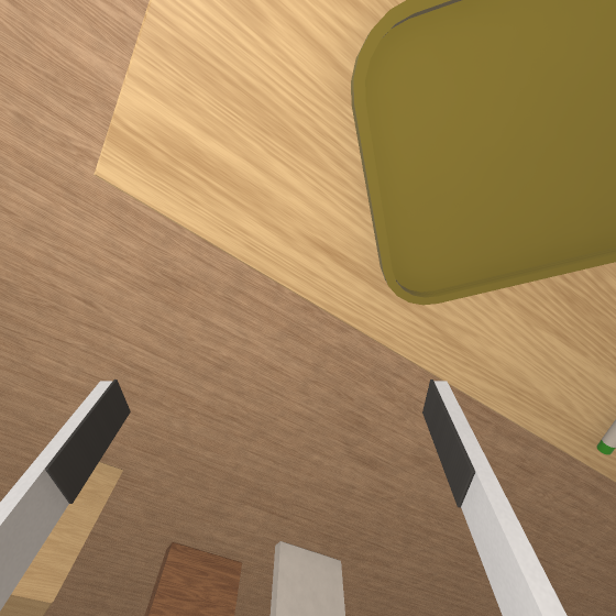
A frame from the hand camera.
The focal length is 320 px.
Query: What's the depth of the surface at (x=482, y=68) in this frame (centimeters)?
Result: 18.9 centimeters.
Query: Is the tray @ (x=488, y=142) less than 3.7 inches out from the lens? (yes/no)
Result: No.
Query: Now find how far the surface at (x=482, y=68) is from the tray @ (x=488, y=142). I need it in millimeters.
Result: 42 millimeters.
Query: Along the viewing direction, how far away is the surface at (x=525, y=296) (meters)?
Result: 0.268 meters.
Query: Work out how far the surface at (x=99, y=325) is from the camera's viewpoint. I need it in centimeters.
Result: 106.9 centimeters.
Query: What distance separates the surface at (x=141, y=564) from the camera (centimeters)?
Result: 190.8 centimeters.
